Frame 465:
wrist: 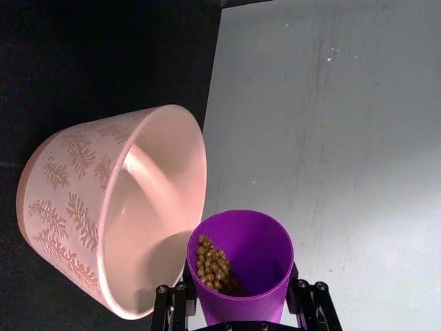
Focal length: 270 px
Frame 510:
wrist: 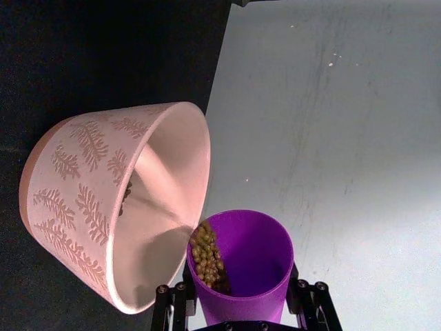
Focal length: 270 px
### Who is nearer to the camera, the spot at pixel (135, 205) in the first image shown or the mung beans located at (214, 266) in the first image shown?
The mung beans located at (214, 266) in the first image shown

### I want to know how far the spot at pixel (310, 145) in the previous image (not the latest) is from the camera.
Approximately 65.9cm

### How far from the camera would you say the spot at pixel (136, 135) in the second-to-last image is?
Approximately 13.3cm

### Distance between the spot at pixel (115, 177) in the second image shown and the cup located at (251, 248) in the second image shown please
Approximately 8.7cm

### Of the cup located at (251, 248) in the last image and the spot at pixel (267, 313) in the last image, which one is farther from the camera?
The cup located at (251, 248) in the last image

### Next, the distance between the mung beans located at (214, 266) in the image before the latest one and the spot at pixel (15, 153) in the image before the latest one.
Approximately 13.1cm

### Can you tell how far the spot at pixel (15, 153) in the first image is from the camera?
Approximately 15.4cm

